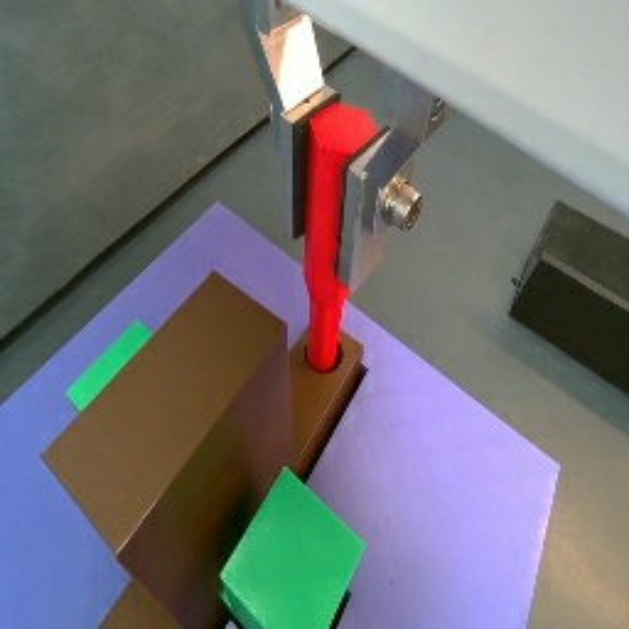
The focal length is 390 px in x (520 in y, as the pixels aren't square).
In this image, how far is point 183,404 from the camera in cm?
9.6

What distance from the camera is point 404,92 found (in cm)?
9.7

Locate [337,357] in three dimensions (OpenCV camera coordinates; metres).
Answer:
(0.016, 0.015, 0.197)

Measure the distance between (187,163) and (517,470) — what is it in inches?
11.99

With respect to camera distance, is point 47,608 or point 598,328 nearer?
point 47,608

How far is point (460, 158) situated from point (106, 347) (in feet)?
1.19

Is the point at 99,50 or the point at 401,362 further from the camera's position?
the point at 99,50

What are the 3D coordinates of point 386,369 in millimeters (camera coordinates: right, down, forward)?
(42, 21, 205)

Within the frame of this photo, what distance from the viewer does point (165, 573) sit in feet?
0.32

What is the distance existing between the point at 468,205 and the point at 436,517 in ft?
0.86

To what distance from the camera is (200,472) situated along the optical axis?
0.314 ft

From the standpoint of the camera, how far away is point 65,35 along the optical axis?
0.28 metres

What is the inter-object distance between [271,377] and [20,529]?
12.4 centimetres

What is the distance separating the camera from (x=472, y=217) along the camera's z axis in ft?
1.18

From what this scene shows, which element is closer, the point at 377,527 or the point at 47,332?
the point at 377,527

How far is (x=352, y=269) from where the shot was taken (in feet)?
0.44

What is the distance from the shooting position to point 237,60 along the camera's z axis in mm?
376

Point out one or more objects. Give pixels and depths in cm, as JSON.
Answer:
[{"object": "brown bar", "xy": [185, 455], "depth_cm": 8.9}, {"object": "board", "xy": [453, 504], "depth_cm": 17.3}]
